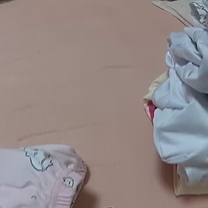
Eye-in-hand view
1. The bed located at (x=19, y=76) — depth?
32.6 cm
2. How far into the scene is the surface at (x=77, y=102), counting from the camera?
28.9 cm
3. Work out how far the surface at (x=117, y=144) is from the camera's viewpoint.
24.8 cm
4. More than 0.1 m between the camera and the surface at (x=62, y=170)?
Yes
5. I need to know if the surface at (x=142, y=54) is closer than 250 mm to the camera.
No
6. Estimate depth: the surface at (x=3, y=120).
26.5 cm
